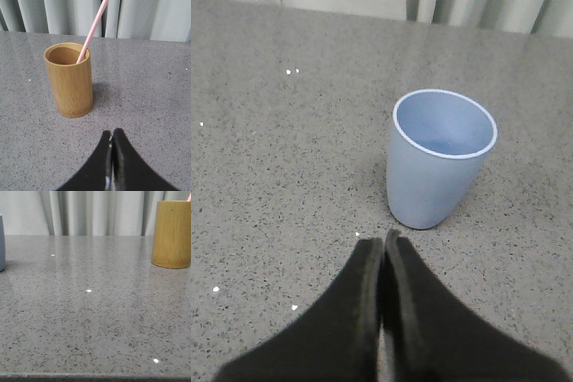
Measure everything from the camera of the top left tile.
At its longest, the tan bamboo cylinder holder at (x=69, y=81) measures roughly 148 millimeters.
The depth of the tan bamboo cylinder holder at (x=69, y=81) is 335 millimeters.
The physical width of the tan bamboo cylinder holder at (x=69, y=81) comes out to 74 millimeters.
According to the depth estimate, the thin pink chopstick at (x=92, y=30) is 342 millimeters from the camera.
